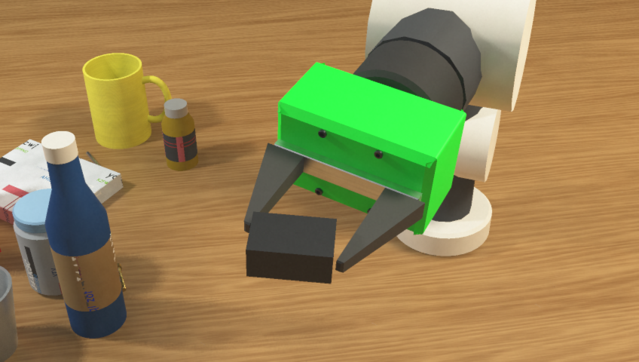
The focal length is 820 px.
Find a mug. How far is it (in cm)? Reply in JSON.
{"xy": [120, 99], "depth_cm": 110.9}
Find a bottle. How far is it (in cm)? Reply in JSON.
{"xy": [81, 243], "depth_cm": 78.8}
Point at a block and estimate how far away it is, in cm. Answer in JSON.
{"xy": [291, 247], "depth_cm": 40.2}
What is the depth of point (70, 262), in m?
0.799
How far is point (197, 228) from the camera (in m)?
1.011
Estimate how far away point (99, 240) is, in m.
0.800
